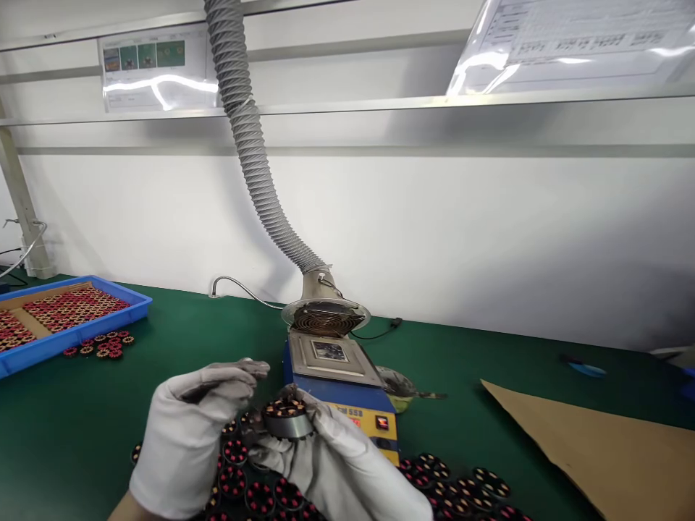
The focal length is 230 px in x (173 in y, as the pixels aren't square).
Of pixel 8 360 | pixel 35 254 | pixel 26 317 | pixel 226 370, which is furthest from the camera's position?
pixel 35 254

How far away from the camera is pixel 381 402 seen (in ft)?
1.36

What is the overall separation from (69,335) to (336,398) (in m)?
0.56

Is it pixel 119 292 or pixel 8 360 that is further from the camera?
pixel 119 292

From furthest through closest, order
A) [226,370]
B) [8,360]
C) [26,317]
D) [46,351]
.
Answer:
[26,317], [46,351], [8,360], [226,370]

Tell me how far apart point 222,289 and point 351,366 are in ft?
1.82

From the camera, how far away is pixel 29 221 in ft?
1.42

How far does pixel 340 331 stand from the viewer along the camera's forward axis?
561 mm

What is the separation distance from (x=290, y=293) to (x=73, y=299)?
2.500ft

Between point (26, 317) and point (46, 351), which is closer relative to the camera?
point (46, 351)

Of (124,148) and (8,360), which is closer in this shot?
(8,360)

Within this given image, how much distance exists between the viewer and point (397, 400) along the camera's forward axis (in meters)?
0.49

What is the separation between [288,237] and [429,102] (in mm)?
433

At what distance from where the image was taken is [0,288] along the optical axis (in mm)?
353

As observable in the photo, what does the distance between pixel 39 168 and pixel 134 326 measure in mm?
874

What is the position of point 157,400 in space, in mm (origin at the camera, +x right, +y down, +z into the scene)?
(-124, 138, 125)

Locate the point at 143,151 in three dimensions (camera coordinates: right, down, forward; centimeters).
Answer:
(-58.9, -47.5, 54.7)

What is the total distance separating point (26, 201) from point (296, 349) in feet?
3.60

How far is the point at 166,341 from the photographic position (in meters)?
0.45

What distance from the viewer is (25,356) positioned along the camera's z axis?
0.709 feet

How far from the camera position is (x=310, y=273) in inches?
25.21

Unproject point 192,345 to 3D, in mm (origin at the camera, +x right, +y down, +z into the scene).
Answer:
(-345, 285, 470)

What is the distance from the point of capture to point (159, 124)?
0.51 meters
